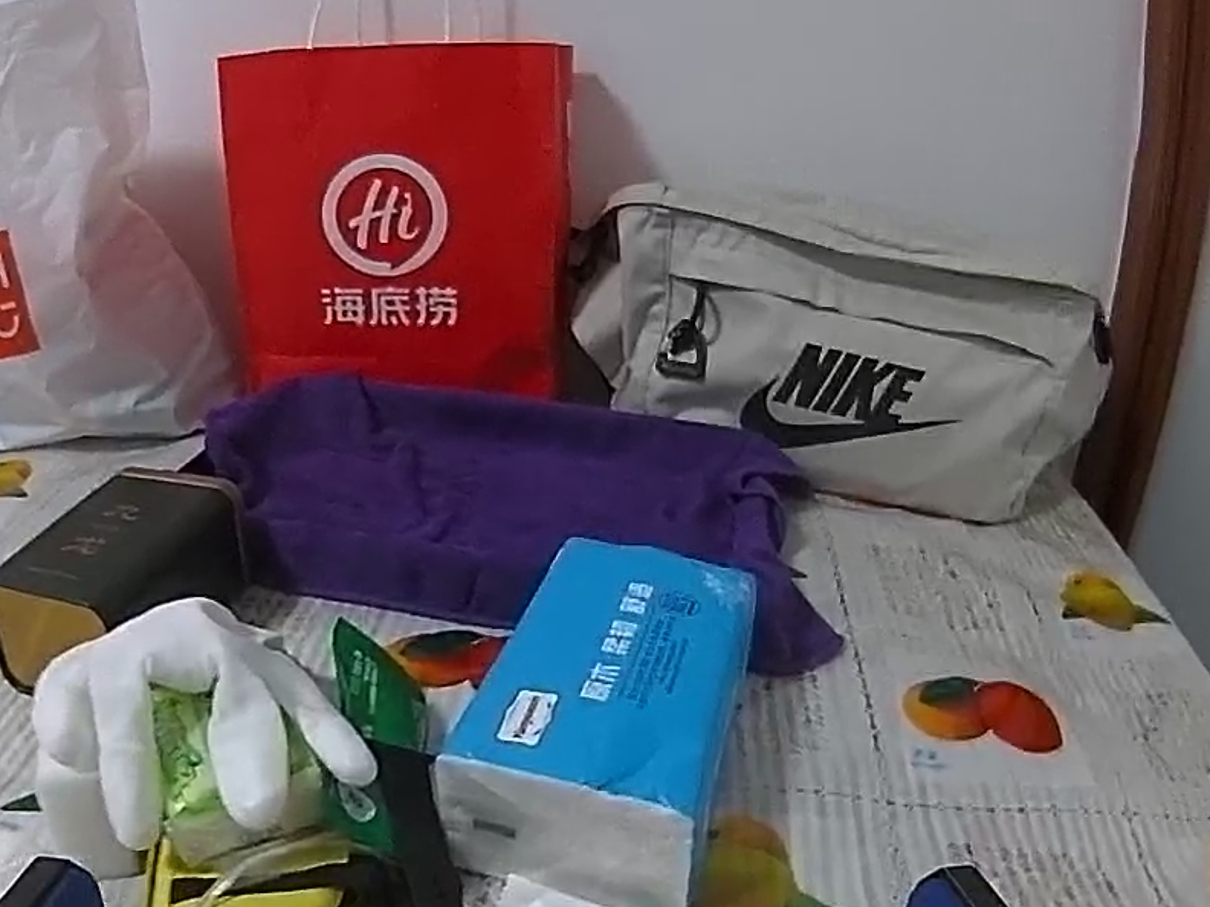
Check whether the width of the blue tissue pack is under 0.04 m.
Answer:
No.
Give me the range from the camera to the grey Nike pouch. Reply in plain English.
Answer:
Close to 0.545 m.
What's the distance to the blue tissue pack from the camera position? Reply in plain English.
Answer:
The camera is 0.296 m from the blue tissue pack.
